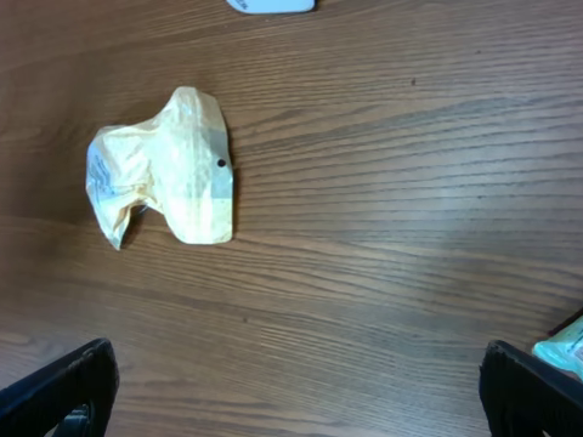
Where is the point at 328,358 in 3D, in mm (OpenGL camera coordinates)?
(34, -128, -360)

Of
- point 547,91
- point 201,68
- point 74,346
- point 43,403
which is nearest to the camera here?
point 43,403

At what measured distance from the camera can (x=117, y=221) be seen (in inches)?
16.82

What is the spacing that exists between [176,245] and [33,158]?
274 mm

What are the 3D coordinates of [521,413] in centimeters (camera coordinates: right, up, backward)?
(4.7, -4.0, -7.9)

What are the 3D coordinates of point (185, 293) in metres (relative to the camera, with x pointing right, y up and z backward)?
(-0.115, -0.081, -0.429)

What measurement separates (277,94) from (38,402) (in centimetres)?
34.9

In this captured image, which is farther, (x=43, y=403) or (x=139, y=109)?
(x=139, y=109)

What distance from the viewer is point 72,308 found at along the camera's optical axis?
50.6 centimetres

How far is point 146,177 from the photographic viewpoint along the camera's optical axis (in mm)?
404

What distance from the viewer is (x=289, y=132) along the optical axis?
37.4 centimetres

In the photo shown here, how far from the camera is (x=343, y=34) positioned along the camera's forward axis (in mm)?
352

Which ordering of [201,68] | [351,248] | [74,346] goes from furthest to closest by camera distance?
1. [74,346]
2. [201,68]
3. [351,248]

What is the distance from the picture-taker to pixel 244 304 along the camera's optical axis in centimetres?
39.7

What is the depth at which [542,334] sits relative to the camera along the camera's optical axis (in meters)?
0.288

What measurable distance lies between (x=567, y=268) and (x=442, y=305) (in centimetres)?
9.3

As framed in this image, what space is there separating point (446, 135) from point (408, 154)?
3.3cm

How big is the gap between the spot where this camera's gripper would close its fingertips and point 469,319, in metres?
0.260

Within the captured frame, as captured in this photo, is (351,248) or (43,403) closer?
(43,403)

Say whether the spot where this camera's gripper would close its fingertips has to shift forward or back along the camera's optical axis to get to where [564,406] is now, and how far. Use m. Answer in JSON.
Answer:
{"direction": "back", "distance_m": 0.029}

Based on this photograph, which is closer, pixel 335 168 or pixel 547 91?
pixel 547 91

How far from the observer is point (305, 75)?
36.8 cm

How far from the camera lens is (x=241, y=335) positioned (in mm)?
399

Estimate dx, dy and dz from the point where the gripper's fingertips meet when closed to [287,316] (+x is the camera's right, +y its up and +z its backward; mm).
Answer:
(-5, -59, -282)

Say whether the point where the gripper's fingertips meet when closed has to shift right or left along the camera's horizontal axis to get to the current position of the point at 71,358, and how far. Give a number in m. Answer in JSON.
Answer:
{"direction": "left", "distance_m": 0.046}

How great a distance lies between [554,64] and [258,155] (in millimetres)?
255

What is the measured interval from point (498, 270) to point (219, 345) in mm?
275
